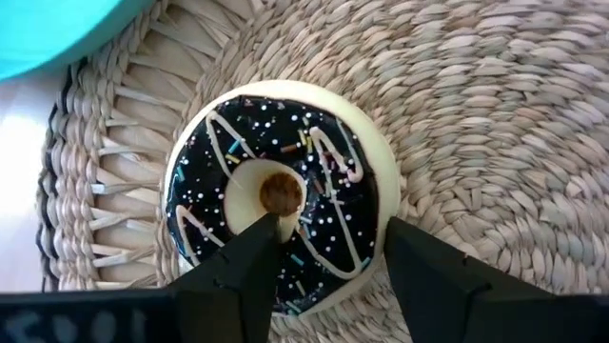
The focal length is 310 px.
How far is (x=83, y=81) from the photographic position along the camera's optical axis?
14.4 cm

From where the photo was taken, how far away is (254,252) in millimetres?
75

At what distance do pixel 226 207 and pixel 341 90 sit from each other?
0.220 ft

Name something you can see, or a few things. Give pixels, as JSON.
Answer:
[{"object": "dark-brown frosted donut", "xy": [284, 194]}]

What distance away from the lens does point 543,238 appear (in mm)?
118

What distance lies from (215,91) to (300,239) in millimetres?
79

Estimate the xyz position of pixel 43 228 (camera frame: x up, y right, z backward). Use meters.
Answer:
(-0.027, -0.133, -0.154)

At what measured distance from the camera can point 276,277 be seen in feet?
0.317

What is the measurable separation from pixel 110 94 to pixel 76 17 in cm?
3.7

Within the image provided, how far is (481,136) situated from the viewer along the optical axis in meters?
0.121

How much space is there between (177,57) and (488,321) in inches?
5.88

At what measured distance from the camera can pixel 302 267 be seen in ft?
0.336

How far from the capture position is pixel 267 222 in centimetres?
9.7

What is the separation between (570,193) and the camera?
0.116m

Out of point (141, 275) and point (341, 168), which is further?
point (141, 275)

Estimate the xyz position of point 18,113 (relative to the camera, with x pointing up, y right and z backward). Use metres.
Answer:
(0.030, -0.144, -0.152)
